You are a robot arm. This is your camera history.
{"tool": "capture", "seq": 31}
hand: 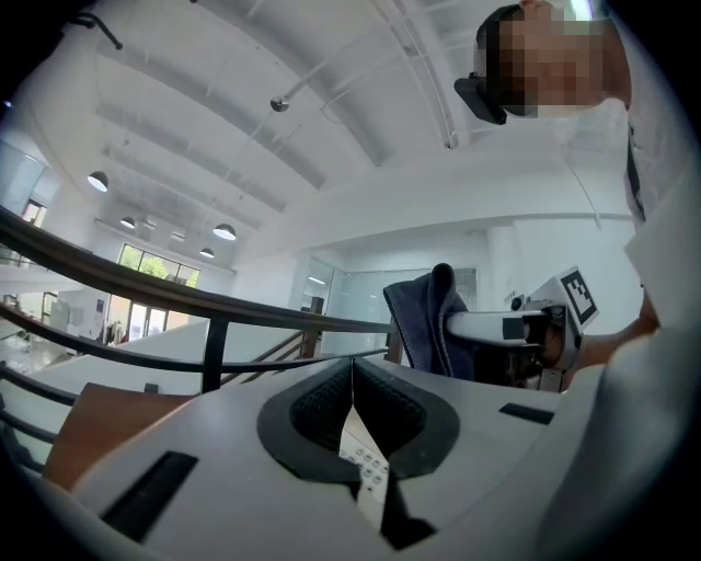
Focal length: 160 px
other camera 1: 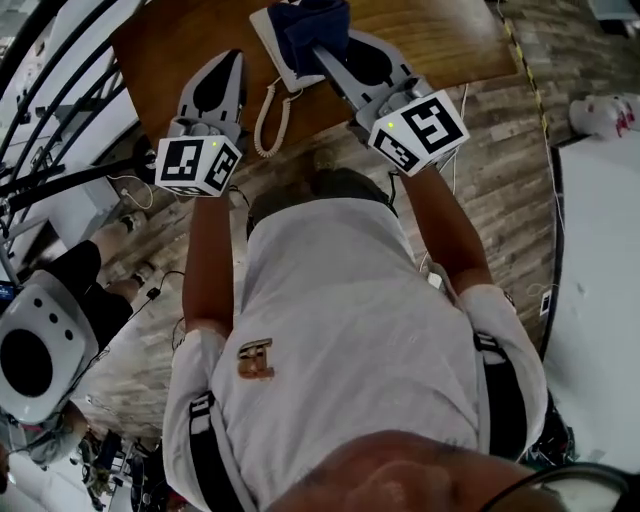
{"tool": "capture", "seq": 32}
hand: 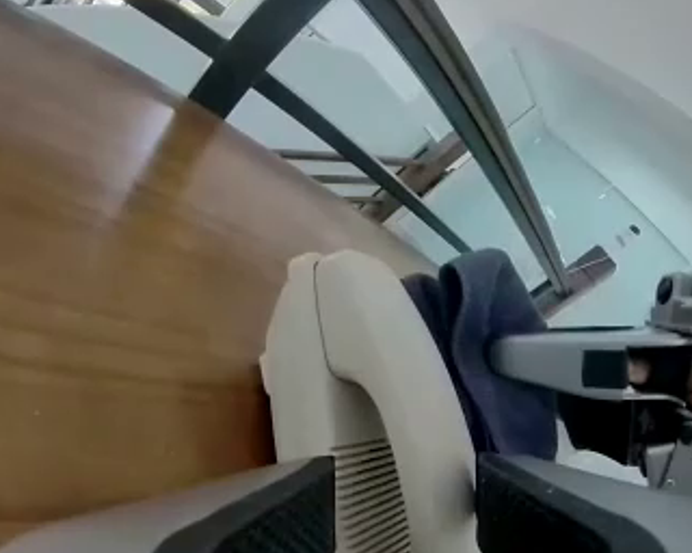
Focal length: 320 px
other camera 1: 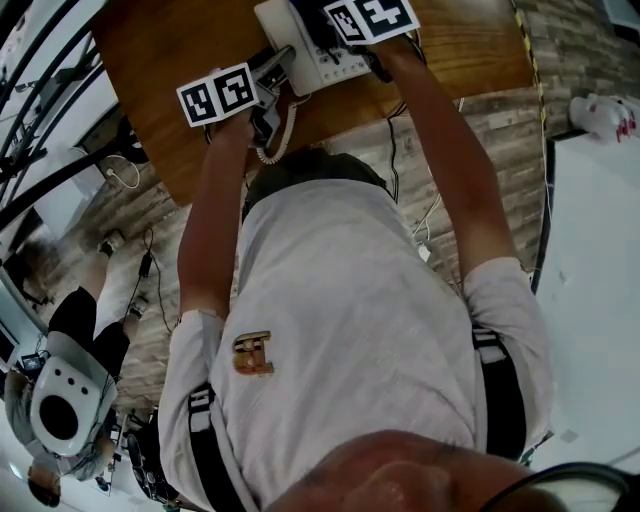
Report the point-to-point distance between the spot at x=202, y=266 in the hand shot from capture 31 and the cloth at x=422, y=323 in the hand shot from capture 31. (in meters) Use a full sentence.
The spot at x=202, y=266 in the hand shot from capture 31 and the cloth at x=422, y=323 in the hand shot from capture 31 are 7.6 m apart.
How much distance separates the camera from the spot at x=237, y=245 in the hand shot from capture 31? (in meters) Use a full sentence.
Looking through the camera, the spot at x=237, y=245 in the hand shot from capture 31 is about 5.9 m away.
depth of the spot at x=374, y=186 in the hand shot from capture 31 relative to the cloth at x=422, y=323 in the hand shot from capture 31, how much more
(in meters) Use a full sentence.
Seen from the camera, the spot at x=374, y=186 in the hand shot from capture 31 lies further off than the cloth at x=422, y=323 in the hand shot from capture 31 by about 2.8 m.
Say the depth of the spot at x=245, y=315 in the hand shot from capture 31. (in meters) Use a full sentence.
Measured from the camera, the spot at x=245, y=315 in the hand shot from capture 31 is 0.5 m away.
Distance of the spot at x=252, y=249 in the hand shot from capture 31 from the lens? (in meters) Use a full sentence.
The camera sees the spot at x=252, y=249 in the hand shot from capture 31 at a depth of 5.3 m.
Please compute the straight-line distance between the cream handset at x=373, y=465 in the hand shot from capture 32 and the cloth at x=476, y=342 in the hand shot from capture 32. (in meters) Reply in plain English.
Straight-line distance, the cream handset at x=373, y=465 in the hand shot from capture 32 to the cloth at x=476, y=342 in the hand shot from capture 32: 0.1 m.
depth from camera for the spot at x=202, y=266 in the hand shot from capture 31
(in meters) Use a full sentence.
From where the picture was taken, the spot at x=202, y=266 in the hand shot from capture 31 is about 5.1 m away.
